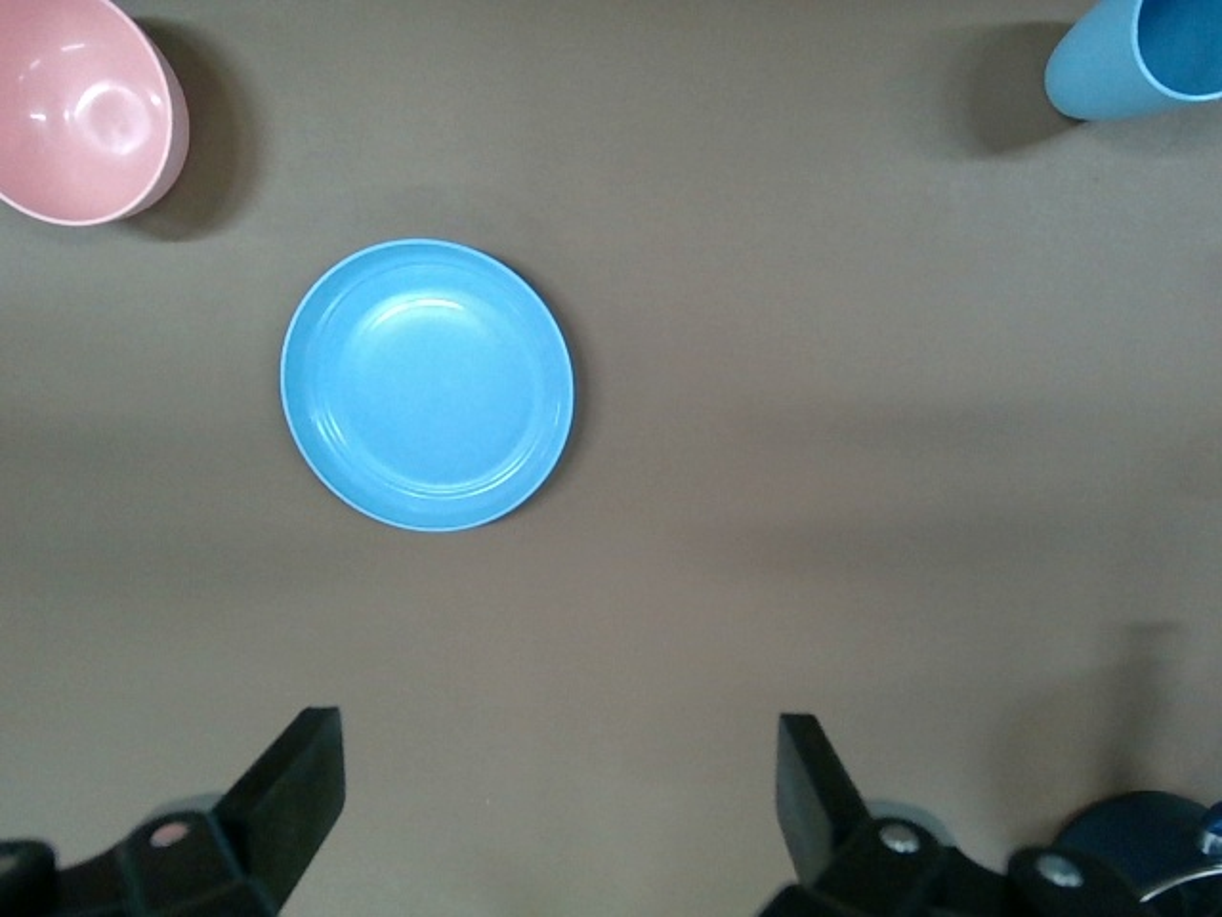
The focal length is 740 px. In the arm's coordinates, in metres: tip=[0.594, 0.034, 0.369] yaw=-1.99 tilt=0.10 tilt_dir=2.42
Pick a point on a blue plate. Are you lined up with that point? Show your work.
Blue plate: at (426, 371)
Where the gripper would land: (609, 438)
Offset right in the picture ≈ -0.124 m
Offset up in the picture ≈ 0.049 m
Picture right, in the arm's axes = (cos(yaw), sin(yaw)) = (cos(-1.99), sin(-1.99)) = (-0.407, -0.913)
Picture up, in the arm's axes = (-sin(yaw), cos(yaw)) = (0.913, -0.407)
Move = offset right × picture right + offset up × picture up = -0.124 × (-0.407, -0.913) + 0.049 × (0.913, -0.407) = (0.095, 0.093) m
Target = tip + move = (0.594, 0.034) + (0.095, 0.093) = (0.689, 0.127) m
Length of the move = √(0.095² + 0.093²) = 0.133 m
Lined up (within 0.02 m)? 0.133 ≥ 0.02, so no
